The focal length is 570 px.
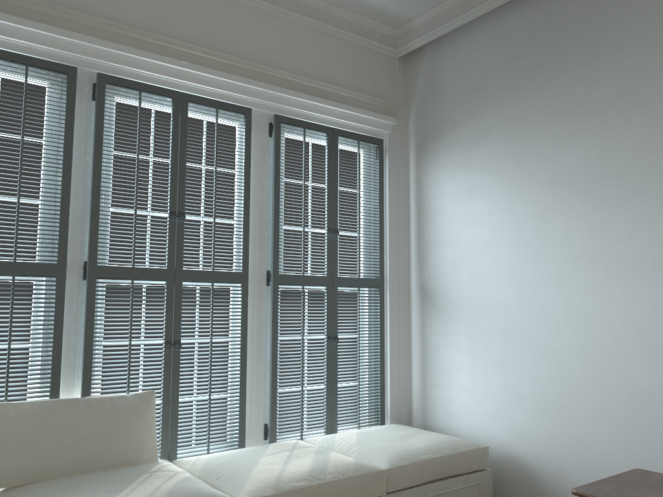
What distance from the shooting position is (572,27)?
10.2 ft

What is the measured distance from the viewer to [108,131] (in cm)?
288

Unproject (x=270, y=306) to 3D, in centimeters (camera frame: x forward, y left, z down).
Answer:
(339, 36, 34)

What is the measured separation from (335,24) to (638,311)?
2.51 metres

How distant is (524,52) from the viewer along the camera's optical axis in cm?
335

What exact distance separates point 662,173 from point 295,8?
230cm

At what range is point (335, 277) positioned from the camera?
361 centimetres

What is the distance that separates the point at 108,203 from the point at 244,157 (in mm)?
821

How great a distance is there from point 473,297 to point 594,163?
1052 millimetres

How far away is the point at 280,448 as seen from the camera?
2975 mm

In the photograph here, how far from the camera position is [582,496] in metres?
2.23

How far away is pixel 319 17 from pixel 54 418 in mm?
2773

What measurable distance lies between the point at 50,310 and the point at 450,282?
7.58 feet

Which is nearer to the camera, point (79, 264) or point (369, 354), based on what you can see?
point (79, 264)

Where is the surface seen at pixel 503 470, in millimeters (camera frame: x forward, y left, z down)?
(3276, -982, 1263)

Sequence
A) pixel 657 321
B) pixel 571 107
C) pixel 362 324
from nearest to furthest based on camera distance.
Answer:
pixel 657 321, pixel 571 107, pixel 362 324

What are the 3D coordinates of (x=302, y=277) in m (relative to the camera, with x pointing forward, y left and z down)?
(3.47, 0.17, 0.18)

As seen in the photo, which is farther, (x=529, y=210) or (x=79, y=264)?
(x=529, y=210)

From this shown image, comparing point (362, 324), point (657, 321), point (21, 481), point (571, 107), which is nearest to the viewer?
point (21, 481)

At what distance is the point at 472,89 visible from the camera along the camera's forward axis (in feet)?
12.0

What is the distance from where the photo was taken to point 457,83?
3757mm

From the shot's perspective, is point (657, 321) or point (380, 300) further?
point (380, 300)

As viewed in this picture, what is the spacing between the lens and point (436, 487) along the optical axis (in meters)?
2.96
